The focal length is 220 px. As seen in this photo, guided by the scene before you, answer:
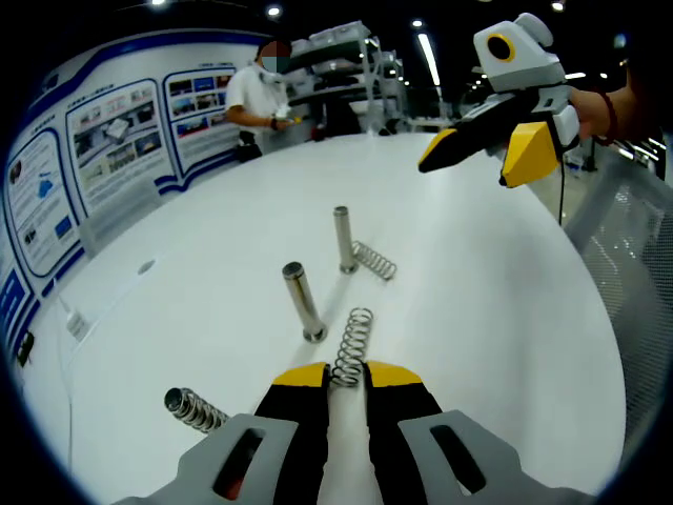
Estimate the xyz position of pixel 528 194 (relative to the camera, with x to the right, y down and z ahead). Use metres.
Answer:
(0.360, -0.123, 0.305)

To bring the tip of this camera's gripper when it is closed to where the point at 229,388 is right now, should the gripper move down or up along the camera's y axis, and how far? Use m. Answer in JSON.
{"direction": "down", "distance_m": 0.026}

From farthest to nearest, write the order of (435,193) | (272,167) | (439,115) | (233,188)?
(439,115) > (272,167) > (233,188) > (435,193)

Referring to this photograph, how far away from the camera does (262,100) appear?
1042mm

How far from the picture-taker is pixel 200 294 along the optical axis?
0.20 metres

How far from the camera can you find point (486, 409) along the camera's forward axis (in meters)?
0.08

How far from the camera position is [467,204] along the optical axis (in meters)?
0.28

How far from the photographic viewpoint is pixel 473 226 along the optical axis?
0.23m

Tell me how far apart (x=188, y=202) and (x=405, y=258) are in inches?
26.83

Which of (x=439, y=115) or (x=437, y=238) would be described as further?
(x=439, y=115)

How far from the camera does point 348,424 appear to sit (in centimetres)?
9.3

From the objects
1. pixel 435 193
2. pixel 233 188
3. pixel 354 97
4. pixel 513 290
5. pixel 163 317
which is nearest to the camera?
pixel 513 290

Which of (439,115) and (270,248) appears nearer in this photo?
(270,248)

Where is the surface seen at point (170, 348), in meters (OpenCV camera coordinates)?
(-0.147, 0.078, 0.139)

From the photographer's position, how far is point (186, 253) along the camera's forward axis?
10.98 inches

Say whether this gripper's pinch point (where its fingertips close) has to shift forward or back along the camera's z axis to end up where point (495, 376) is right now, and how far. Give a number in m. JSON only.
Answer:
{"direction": "back", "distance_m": 0.019}

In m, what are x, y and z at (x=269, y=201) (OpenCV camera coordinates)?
(-0.135, -0.106, 0.395)

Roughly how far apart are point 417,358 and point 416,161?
0.54 m

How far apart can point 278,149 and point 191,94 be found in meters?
1.42

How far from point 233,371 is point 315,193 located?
32.9 centimetres

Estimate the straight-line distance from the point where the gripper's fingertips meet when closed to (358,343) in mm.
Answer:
22

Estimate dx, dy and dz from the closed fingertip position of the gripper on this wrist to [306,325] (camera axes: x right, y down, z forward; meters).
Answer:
(-0.025, -0.016, 0.018)

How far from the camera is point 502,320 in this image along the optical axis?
12.6 cm

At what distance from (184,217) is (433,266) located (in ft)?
1.79

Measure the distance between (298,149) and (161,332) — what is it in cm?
111.7

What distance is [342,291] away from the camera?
0.584 ft

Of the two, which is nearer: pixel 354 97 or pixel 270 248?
pixel 270 248
